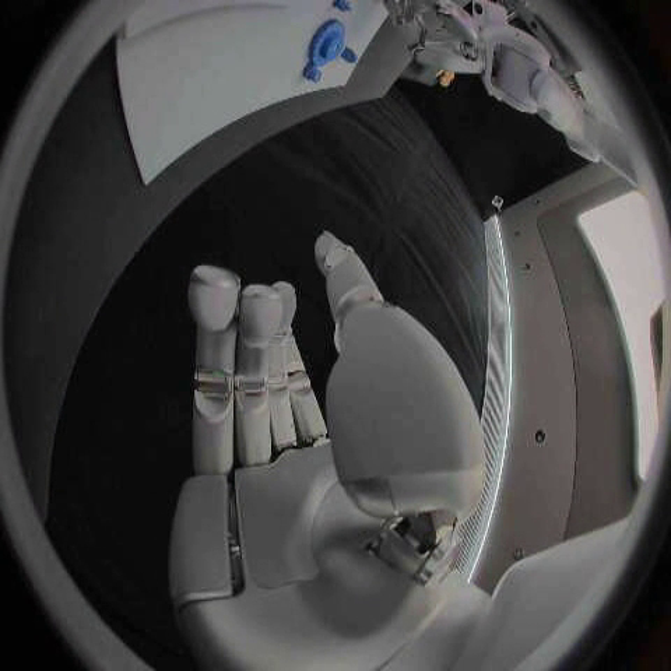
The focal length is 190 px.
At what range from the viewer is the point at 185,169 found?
143 mm

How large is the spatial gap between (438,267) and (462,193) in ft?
4.632

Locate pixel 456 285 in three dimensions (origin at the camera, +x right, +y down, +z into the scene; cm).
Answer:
(92.3, -28.6, 118.0)

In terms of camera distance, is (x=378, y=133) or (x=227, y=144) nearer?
(x=227, y=144)

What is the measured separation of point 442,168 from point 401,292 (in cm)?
164.2

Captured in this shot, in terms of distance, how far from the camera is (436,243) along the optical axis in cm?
113.0

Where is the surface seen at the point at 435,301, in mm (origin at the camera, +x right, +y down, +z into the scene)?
(628, -160, 1016)

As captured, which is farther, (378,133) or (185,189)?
(378,133)

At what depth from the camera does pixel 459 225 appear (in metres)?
1.410

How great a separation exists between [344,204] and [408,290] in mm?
465

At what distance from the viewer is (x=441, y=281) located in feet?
3.544

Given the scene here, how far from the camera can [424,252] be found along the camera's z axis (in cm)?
103.7

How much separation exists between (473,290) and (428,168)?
0.962 meters

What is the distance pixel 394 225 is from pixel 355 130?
2.017 feet

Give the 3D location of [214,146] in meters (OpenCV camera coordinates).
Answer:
(-0.138, -0.181, 0.158)

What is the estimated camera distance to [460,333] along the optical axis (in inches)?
43.93

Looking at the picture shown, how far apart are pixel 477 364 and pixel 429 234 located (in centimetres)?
87.5

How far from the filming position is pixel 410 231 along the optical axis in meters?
1.004

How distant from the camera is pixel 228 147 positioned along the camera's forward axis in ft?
0.589

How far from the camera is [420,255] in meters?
1.010
